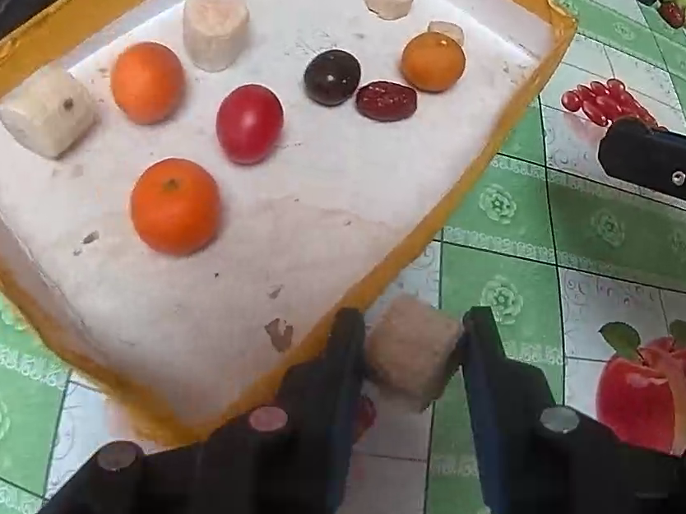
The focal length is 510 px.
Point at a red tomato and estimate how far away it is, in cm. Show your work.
Location: (251, 117)
Edges: (228, 157), (267, 89)
Size in the image = sqrt((267 - 228)^2 + (157 - 89)^2) = 78 px
True size: about 3.2 cm
Distance from the camera = focal length * true size / size in the image = 510 * 3.2 / 78 = 20.9 cm
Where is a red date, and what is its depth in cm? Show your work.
Location: (387, 102)
Edges: (355, 101), (417, 101)
Size in the image = 417 - 355 = 62 px
True size: about 3.0 cm
Distance from the camera = focal length * true size / size in the image = 510 * 3.0 / 62 = 24.7 cm
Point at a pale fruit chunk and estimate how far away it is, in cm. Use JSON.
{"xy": [49, 113], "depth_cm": 15.7}
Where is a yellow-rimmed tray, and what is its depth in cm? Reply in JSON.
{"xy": [351, 194], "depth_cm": 21.7}
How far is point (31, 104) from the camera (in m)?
0.153
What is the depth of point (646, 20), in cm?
41.1
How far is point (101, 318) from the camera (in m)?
0.154
